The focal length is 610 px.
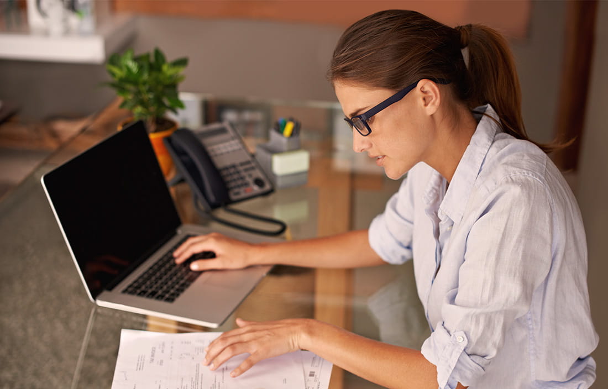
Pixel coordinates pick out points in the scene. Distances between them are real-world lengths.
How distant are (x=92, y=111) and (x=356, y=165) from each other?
1.64 metres

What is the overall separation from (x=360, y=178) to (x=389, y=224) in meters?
0.43

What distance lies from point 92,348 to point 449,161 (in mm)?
680

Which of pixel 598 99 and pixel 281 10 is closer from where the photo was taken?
pixel 598 99

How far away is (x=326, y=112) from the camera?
2070 mm

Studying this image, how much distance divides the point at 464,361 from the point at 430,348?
61 millimetres

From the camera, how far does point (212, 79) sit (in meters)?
2.85

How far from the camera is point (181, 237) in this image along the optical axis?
1.35 m

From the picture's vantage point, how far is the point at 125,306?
3.61ft

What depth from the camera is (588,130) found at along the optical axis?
2424mm

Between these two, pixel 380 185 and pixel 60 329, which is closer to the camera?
pixel 60 329

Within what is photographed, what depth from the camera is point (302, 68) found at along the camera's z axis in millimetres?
2793

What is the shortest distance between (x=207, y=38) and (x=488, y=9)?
1.24 meters

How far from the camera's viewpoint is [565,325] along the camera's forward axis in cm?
93

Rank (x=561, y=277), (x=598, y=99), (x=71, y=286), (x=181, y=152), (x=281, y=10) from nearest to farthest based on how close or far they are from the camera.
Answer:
(x=561, y=277), (x=71, y=286), (x=181, y=152), (x=598, y=99), (x=281, y=10)

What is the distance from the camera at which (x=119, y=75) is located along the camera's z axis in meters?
1.59

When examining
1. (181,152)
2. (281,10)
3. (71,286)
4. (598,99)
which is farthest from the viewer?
(281,10)

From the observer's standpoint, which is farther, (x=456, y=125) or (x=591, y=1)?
(x=591, y=1)

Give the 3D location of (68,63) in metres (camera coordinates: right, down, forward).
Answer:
(-1.09, -0.60, 2.81)

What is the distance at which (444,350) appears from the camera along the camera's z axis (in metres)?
0.85

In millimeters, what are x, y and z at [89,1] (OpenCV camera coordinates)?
(-833, -747, 2359)

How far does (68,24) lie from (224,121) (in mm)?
1018

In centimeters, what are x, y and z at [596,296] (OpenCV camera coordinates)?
(94, 33, 196)
